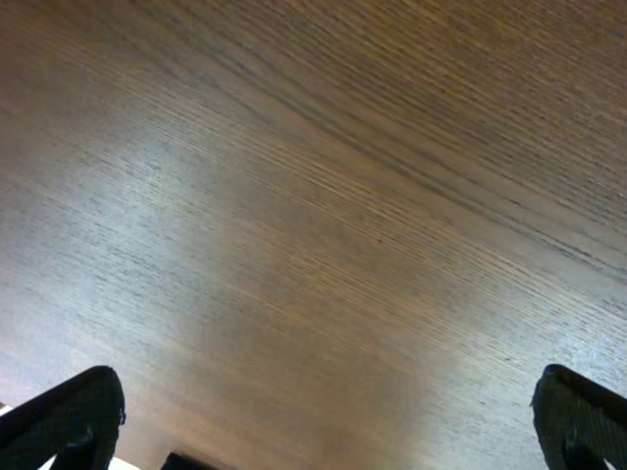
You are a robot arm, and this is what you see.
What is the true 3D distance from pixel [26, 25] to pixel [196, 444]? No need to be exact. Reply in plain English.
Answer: From pixel [26, 25] to pixel [196, 444] it is 32 centimeters.
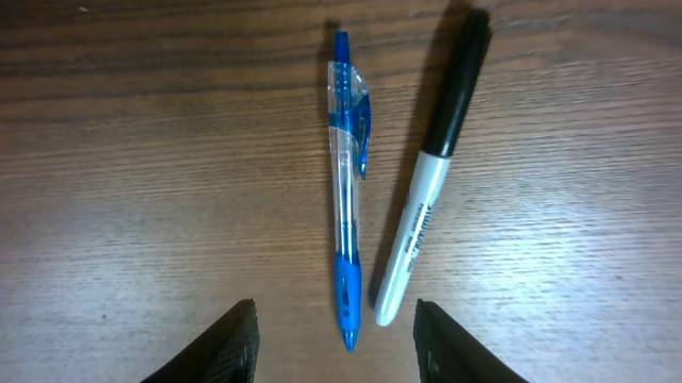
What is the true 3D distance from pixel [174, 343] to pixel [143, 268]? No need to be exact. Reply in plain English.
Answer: From pixel [174, 343] to pixel [143, 268] it is 5 centimeters.
